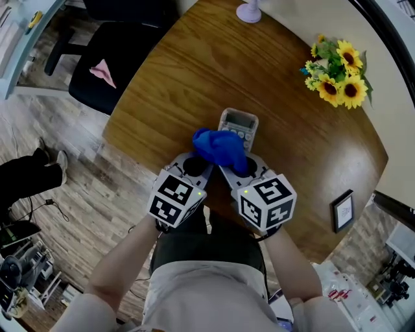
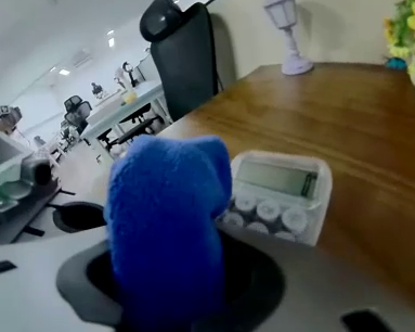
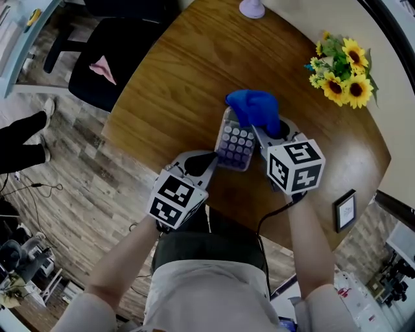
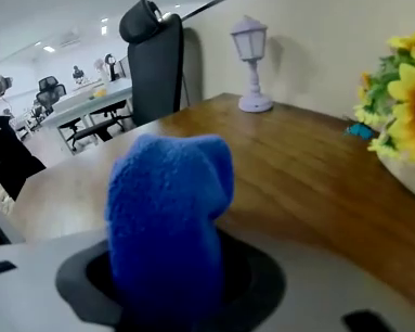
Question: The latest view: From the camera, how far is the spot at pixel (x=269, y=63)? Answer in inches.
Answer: 12.7

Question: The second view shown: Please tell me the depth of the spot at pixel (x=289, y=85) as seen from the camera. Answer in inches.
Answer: 12.0

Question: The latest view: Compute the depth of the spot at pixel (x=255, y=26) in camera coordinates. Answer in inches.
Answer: 9.1

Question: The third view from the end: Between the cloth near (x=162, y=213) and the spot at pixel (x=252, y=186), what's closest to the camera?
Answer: cloth near (x=162, y=213)

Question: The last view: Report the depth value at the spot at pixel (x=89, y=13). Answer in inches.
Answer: 72.2

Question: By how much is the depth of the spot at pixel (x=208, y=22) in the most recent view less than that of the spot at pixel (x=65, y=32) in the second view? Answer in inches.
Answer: 58.3

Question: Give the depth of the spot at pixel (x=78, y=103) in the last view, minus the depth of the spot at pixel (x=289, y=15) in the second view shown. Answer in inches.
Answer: 24.0

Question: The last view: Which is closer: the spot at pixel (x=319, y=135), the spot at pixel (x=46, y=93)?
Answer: spot at pixel (x=319, y=135)

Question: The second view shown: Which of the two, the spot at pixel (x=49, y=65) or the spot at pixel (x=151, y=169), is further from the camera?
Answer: spot at pixel (x=49, y=65)

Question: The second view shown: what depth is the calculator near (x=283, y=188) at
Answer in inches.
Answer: 5.4

